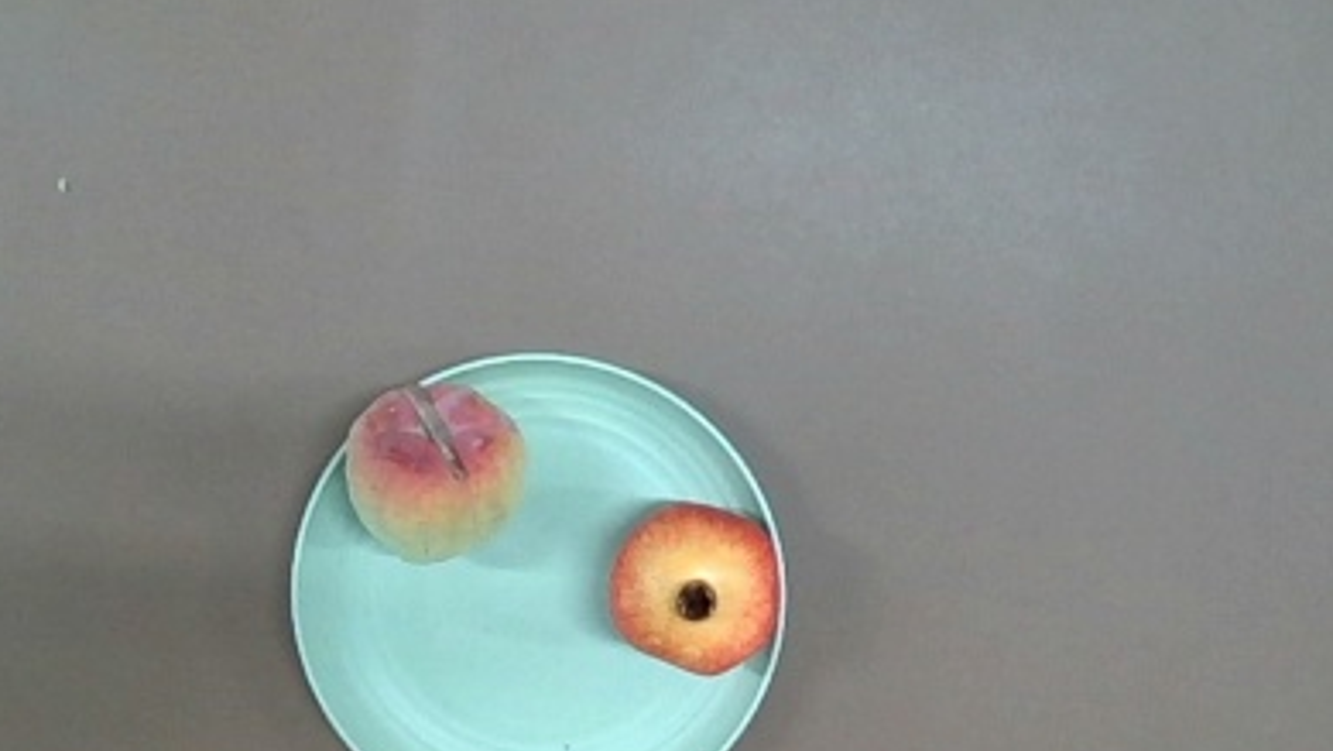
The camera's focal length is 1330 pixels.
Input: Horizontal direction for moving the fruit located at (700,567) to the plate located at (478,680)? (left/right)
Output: left
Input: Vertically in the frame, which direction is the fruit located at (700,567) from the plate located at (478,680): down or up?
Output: up
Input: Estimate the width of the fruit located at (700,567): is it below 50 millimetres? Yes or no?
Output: no
